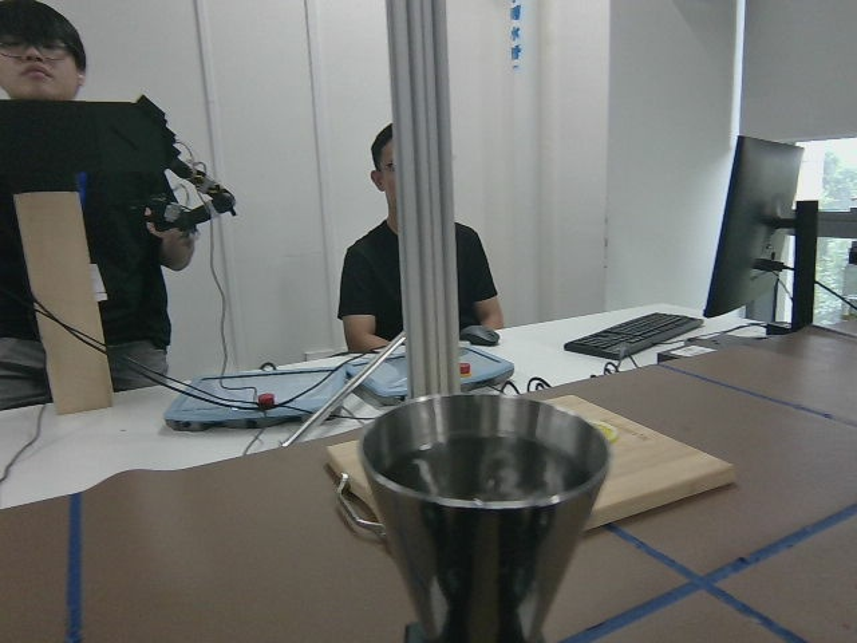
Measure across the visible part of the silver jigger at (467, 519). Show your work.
True span: about 3.6 cm
Endpoints: (382, 519), (587, 519)
Apparent span = 587 - 382 = 205 px
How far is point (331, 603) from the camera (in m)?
0.44
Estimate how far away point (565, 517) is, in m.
0.10
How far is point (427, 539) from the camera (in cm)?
10.5
